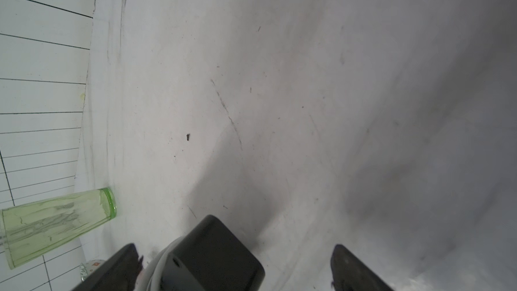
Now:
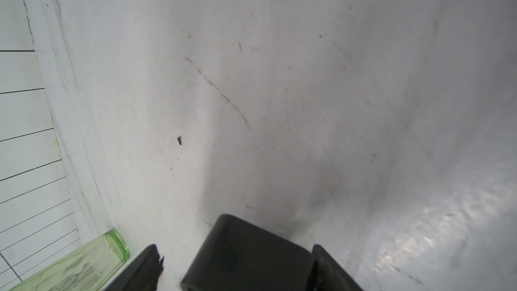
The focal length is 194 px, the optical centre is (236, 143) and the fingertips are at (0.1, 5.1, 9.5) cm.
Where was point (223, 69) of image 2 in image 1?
[235, 100]
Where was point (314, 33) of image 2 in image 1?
[299, 103]
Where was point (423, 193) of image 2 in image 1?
[340, 237]
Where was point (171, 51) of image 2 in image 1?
[202, 70]
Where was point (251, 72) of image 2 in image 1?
[253, 110]
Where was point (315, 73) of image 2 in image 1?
[294, 129]
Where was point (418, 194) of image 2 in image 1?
[337, 237]
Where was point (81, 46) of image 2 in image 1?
[133, 33]
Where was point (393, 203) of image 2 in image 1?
[321, 237]
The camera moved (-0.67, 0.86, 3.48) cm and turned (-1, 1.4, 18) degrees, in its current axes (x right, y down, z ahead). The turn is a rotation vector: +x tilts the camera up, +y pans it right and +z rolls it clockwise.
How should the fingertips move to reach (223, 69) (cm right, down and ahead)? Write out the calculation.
Same point in image 1: (235, 100)
Lens distortion: small, but non-square pixels can throw off triangulation
Depth ≈ 11.2 cm
Right of the camera ≈ -0.7 cm
Down from the camera ≈ -3.9 cm
From the fingertips = (right, down, depth) - fingertips = (-0.7, -3.9, 11.2) - (0.1, 5.1, 9.5) = (-0.8, -9.0, 1.7) cm
Between the fingers? no
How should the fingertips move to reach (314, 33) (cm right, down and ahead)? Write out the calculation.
Same point in image 1: (299, 103)
Lens distortion: small
Corrected for the turn = (299, 103) rotated by (1, -1.4, -18) degrees = (278, 83)
Disparity in y = 83 - 33 = 50 px
Pixels from centre = 83 - 143 = -60 px
Depth = (focal length * move down - pixels from centre * move ahead) / disparity = (194 * 0.86 - (-60) * 3.48) / 50 = (166.84 - (-208.8)) / 50 = 375.64 / 50 = 7.5 cm
Right of the camera ≈ 3.1 cm
Down from the camera ≈ -3.9 cm
From the fingertips = (right, down, depth) - fingertips = (3.1, -3.9, 7.5) - (0.1, 5.1, 9.5) = (3.0, -9.0, -2.0) cm
Between the fingers? no
